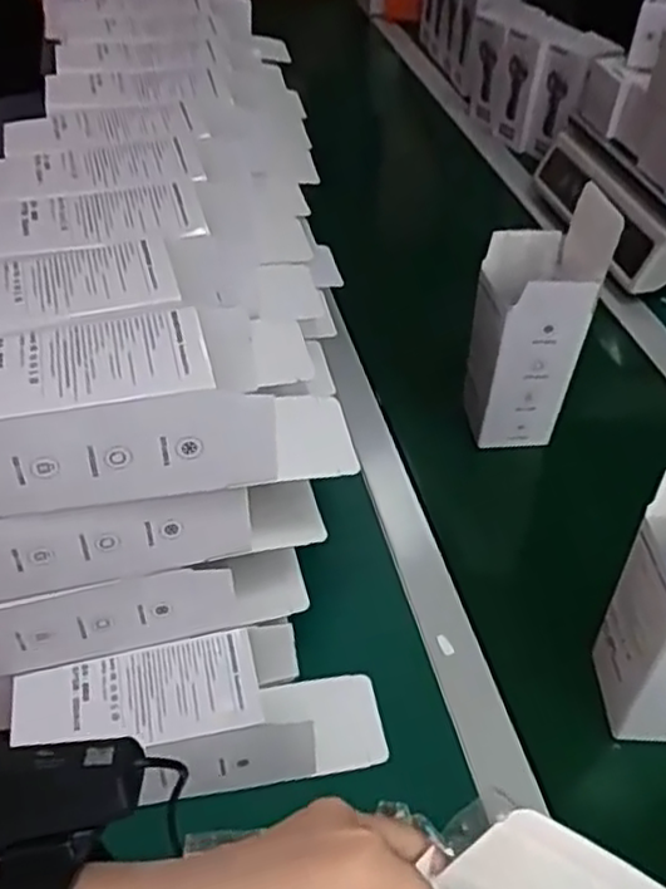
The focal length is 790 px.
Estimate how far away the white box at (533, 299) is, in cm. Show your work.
Endpoints: (589, 181), (497, 447)
Real span ≈ 25.4 cm
Span in pixels = √((589 - 497)² + (447 - 181)²) = 281 px
Depth = focal length × real span / span in pixels = 790 × 25.4 / 281 = 71.4 cm
